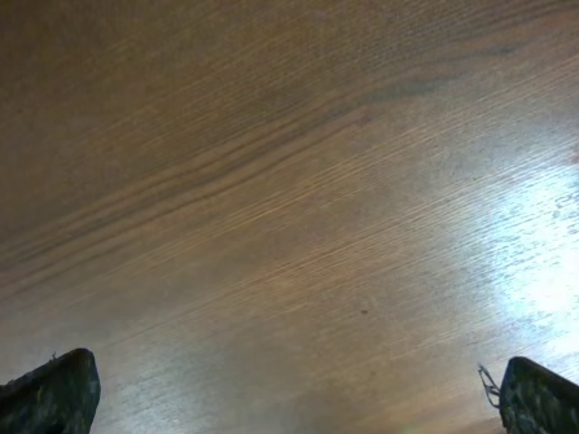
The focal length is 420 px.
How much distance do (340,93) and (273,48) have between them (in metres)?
0.05

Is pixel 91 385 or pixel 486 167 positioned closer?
pixel 91 385

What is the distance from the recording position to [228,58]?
25.9 centimetres

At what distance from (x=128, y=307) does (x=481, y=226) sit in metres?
0.27

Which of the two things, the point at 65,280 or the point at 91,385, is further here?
the point at 65,280

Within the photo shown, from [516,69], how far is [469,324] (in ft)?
0.61

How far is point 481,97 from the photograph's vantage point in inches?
10.30

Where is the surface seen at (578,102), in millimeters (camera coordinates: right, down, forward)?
(185, -73, 261)

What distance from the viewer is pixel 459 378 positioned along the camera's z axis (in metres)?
0.34

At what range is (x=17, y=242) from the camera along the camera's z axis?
0.31 metres

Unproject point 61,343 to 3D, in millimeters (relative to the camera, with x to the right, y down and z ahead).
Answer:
(-179, 100, 335)

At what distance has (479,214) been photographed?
0.945 ft

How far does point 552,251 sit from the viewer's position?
0.972ft

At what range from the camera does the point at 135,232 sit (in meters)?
0.30

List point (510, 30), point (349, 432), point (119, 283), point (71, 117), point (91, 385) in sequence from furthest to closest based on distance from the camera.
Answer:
point (349, 432) > point (119, 283) > point (71, 117) > point (510, 30) > point (91, 385)

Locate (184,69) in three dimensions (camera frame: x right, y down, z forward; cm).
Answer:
(-6.4, -9.1, 26.2)

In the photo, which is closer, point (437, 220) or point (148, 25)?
point (148, 25)

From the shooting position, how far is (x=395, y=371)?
0.34 meters

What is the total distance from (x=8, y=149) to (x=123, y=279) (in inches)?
4.52

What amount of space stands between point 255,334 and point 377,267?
0.11 m

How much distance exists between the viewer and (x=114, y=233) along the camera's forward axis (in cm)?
30.1

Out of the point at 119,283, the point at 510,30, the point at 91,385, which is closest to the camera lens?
the point at 91,385

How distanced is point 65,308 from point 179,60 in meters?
0.21
